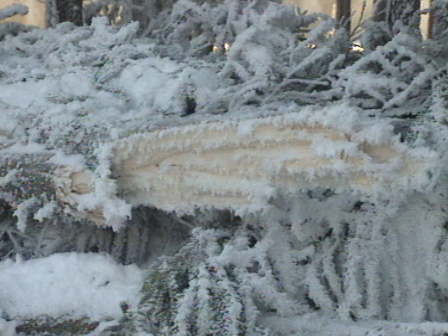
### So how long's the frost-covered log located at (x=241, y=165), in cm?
around 100.0 centimetres

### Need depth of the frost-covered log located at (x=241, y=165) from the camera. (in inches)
around 93.5 inches

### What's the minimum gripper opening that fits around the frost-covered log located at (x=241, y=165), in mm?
around 230 millimetres

